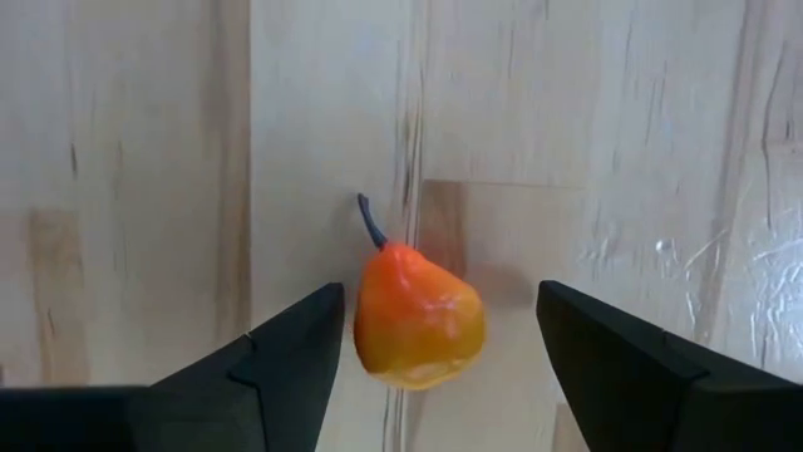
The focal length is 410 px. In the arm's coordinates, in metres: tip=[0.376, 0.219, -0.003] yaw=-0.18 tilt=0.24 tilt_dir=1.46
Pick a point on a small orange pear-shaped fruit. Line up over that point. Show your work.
Small orange pear-shaped fruit: at (419, 322)
Going straight down, the gripper lands at: (449, 295)
Error right in the picture ≈ -0.007 m
Error up in the picture ≈ 0.002 m
Picture right, in the arm's axes = (cos(yaw), sin(yaw)) = (cos(-0.18), sin(-0.18)) = (0.984, -0.179)
Picture up, in the arm's axes = (-sin(yaw), cos(yaw)) = (0.179, 0.984)
Move = error right × picture right + error up × picture up = -0.007 × (0.984, -0.179) + 0.002 × (0.179, 0.984) = (-0.007, 0.003) m
Target = tip + move = (0.376, 0.219) + (-0.007, 0.003) = (0.369, 0.222) m
Distance to move = √((-0.007)² + 0.003²) = 0.008 m
Lined up before moving (within 0.02 m)? 0.008 < 0.02, so yes
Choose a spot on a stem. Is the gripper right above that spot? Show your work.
Stem: at (380, 240)
Going straight down, the gripper lands at: (449, 295)
Error right in the picture ≈ -0.018 m
Error up in the picture ≈ 0.015 m
Picture right, in the arm's axes = (cos(yaw), sin(yaw)) = (cos(-0.18), sin(-0.18)) = (0.984, -0.179)
Picture up, in the arm's axes = (-sin(yaw), cos(yaw)) = (0.179, 0.984)
Move = error right × picture right + error up × picture up = -0.018 × (0.984, -0.179) + 0.015 × (0.179, 0.984) = (-0.015, 0.018) m
Target = tip + move = (0.376, 0.219) + (-0.015, 0.018) = (0.361, 0.237) m
Distance to move = √((-0.015)² + 0.018²) = 0.023 m
Lined up (within 0.02 m)? 0.023 ≥ 0.02, so no
